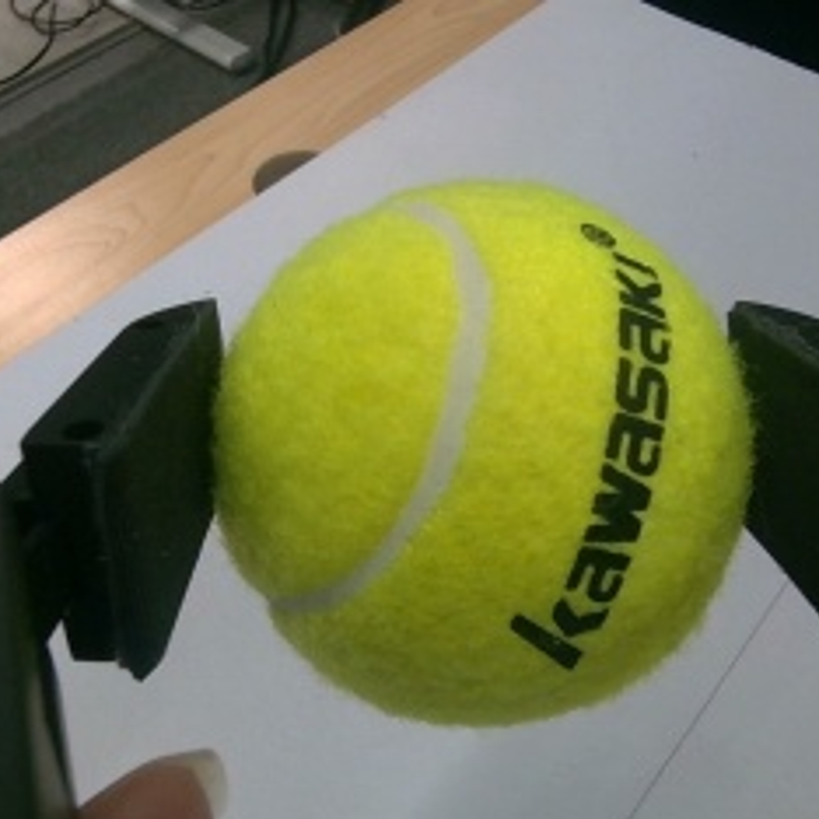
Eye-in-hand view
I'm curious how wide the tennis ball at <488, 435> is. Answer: 2.6in
